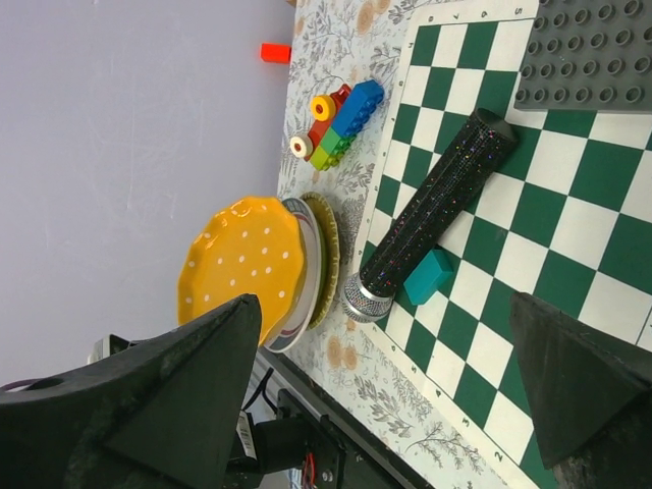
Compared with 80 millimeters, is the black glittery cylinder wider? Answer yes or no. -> no
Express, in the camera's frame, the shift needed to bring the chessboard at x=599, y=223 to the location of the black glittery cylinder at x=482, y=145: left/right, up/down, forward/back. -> left: 62 millimeters, up: 57 millimeters and forward: 41 millimeters
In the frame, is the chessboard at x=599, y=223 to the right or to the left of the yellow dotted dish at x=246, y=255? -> right
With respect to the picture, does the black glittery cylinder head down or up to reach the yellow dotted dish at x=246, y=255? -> down
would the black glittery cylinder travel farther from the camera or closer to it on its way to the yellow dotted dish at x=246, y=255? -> farther
